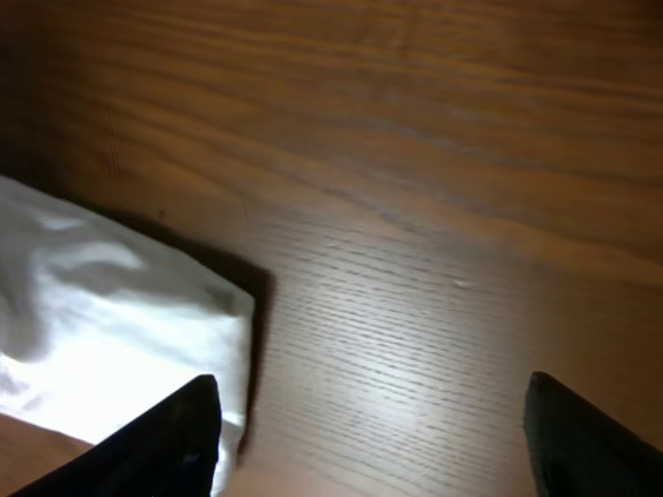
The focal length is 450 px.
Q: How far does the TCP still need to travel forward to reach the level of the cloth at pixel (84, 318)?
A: 15.0 centimetres
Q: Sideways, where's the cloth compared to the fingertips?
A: left by 17.1 centimetres
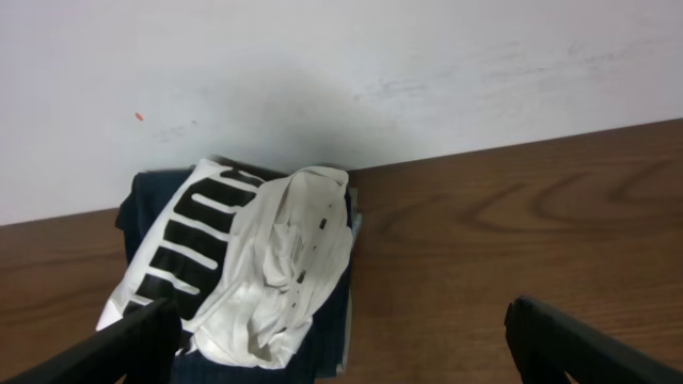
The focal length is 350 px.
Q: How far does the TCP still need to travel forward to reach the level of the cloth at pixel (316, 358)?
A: 17.1 centimetres
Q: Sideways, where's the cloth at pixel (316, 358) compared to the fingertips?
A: left by 2.8 centimetres
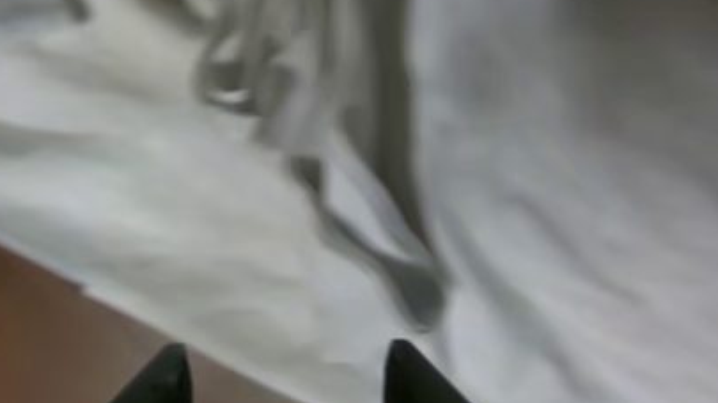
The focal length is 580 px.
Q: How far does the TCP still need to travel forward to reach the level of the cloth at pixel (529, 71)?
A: 9.1 centimetres
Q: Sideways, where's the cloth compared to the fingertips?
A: right by 7.0 centimetres
